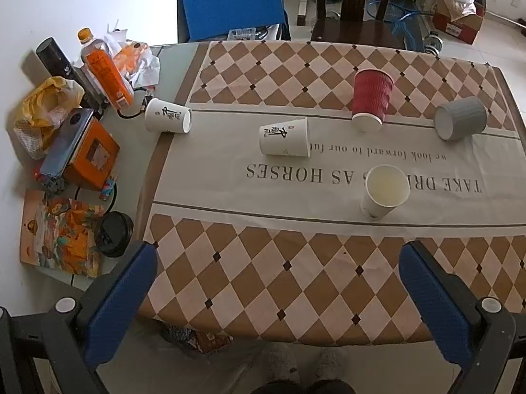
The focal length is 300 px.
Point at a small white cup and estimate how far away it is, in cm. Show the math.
Position in the image: (163, 116)
Edges: (167, 132), (168, 102)
Apparent span = √((168 - 167)² + (132 - 102)²) = 30 px
Actual span ≈ 6.2 cm
Distance from the camera = focal length × actual span / apparent span = 300 × 6.2 / 30 = 62.0 cm
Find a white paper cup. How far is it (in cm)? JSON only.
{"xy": [387, 185], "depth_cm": 45.0}
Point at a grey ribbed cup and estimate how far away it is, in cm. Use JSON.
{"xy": [461, 118], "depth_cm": 51.5}
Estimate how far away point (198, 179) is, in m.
0.57
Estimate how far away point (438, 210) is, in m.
0.50
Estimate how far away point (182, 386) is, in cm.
83.4
